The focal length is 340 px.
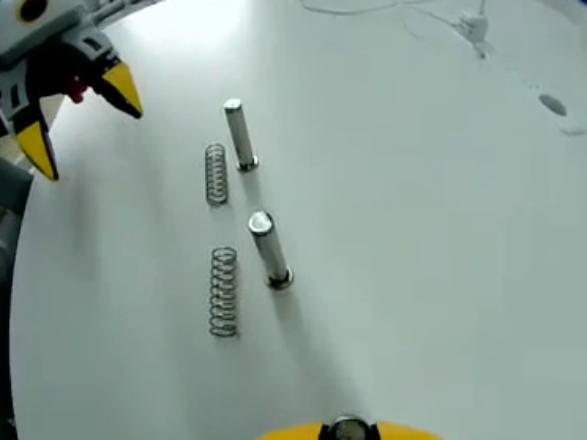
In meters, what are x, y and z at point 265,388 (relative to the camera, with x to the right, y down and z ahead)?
(-0.017, 0.089, 0.161)

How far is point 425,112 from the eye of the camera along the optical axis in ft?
0.92

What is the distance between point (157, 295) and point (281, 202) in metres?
0.10

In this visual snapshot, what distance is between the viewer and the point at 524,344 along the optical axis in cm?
15.4

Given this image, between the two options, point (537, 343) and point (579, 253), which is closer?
point (537, 343)

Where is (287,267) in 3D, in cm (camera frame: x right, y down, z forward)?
(-0.4, 2.8, 20.0)

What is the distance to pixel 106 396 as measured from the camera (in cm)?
16.5

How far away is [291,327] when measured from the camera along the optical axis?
18.0 centimetres

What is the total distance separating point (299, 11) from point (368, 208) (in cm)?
40.3

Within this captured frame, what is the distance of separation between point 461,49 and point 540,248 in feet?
1.01

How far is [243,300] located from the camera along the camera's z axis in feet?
0.63

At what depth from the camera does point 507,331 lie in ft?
0.53

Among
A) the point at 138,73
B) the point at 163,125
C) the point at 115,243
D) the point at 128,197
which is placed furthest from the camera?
the point at 138,73

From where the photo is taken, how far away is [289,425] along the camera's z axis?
149mm

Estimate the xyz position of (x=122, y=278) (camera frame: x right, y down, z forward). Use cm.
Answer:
(-12.3, 3.6, 21.2)

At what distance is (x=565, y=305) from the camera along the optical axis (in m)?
0.16

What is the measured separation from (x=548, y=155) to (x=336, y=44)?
10.64 inches

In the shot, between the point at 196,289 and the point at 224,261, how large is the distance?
25 mm

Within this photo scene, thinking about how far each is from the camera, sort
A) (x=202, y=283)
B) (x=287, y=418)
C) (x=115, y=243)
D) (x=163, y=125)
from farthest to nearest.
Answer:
(x=163, y=125) > (x=115, y=243) > (x=202, y=283) > (x=287, y=418)

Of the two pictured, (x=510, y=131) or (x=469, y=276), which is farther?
(x=510, y=131)

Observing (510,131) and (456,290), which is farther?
(510,131)

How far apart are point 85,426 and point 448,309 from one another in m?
0.24

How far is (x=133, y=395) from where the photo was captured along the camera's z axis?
16.5cm
